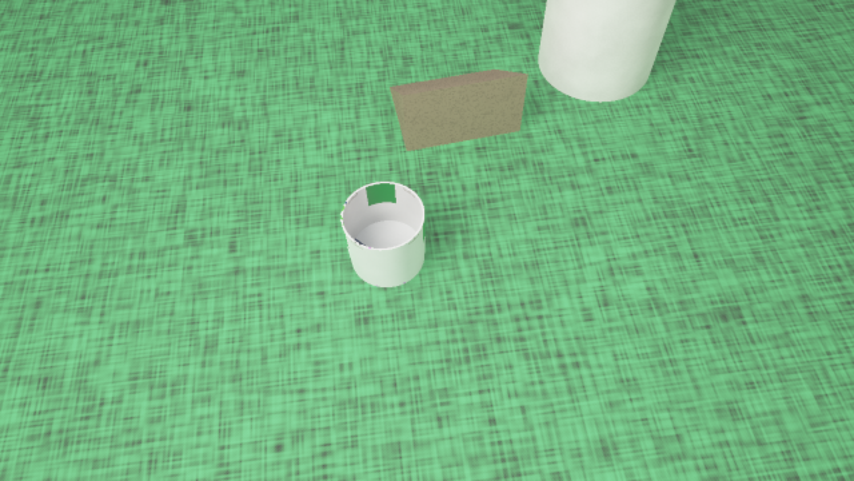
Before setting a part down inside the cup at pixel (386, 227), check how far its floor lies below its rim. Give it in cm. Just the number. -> 3.9
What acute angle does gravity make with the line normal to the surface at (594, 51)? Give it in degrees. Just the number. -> 90
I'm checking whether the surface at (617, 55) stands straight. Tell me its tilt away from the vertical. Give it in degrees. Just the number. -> 0
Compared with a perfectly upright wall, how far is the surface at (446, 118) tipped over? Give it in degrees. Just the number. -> 0
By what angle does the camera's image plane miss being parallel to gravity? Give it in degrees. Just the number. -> 57
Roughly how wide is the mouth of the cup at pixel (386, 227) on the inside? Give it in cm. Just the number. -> 4.7
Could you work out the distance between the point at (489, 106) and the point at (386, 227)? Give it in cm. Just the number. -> 11.2
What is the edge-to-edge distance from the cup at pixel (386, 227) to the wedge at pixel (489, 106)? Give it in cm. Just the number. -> 6.4
